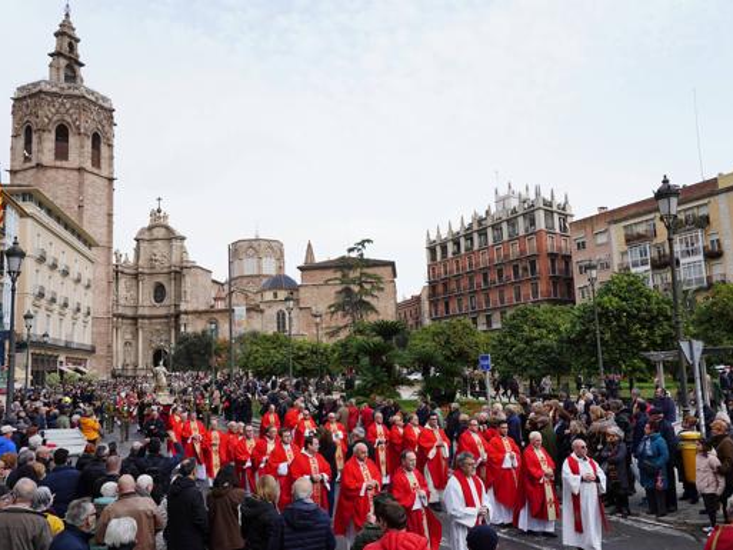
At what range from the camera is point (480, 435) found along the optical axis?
11.8m

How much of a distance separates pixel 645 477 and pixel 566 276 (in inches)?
2452

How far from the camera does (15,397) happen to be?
27.0 meters

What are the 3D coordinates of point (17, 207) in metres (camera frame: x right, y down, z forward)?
(-23.49, -4.52, 45.49)

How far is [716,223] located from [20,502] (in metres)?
50.9

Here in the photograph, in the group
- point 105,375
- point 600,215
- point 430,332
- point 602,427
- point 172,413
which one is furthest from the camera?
point 105,375

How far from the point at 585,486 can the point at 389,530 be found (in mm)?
5233

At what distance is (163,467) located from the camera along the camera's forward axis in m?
10.2

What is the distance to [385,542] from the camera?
471 centimetres

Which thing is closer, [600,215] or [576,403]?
[576,403]

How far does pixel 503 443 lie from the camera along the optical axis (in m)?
10.8

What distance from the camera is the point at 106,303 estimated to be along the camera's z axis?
7285 centimetres

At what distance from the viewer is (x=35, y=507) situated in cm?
585

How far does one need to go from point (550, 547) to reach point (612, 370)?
26.8m

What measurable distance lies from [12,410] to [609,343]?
83.9 feet

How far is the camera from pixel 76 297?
204 feet

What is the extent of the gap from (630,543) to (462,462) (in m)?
3.35

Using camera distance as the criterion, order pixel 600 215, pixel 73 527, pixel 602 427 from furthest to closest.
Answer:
pixel 600 215, pixel 602 427, pixel 73 527

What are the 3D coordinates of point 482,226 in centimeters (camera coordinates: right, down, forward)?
(1338, -561, 7817)

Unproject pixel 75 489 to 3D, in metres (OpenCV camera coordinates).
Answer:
(-3.46, 2.55, 8.02)

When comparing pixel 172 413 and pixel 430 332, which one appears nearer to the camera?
pixel 172 413

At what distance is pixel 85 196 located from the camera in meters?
73.2
